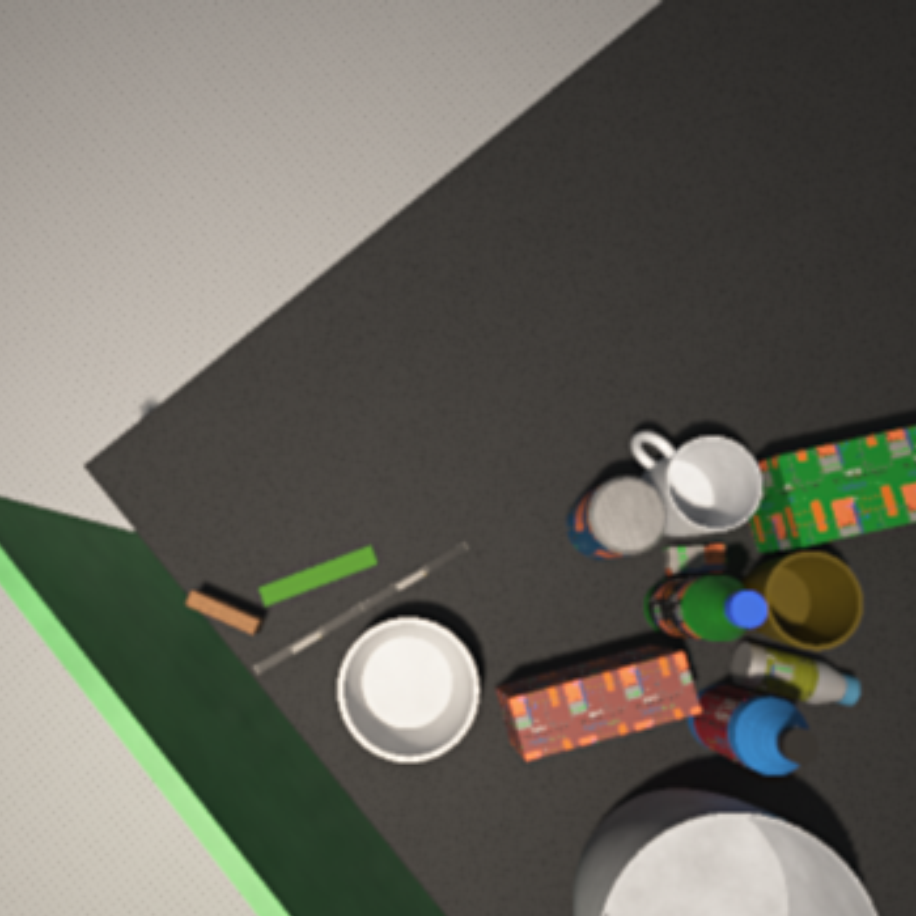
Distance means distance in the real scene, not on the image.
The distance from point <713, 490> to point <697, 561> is 81 mm.
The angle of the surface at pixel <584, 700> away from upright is 90 degrees.
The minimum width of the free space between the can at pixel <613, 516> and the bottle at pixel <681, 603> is 47 mm.
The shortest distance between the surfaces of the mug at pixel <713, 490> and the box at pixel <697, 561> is 11 mm.
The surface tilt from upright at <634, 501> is 90 degrees.
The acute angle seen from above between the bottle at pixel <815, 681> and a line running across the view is 14 degrees.
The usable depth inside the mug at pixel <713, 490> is 105 mm.
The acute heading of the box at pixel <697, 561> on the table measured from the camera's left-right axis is 4 degrees.
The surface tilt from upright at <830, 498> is 90 degrees.
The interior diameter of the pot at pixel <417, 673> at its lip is 127 mm.
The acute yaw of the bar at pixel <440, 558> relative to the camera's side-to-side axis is 31 degrees.
